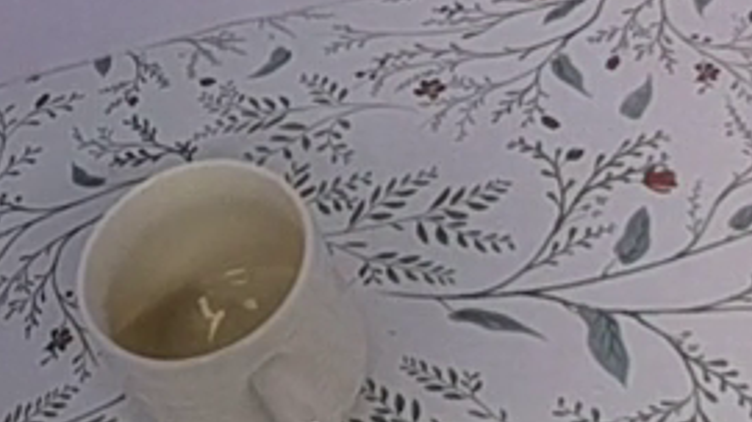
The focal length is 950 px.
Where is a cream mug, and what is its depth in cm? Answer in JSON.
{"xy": [217, 306], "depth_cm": 40.1}
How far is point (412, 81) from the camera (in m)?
0.48
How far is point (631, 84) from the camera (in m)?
0.44
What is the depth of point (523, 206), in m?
0.41
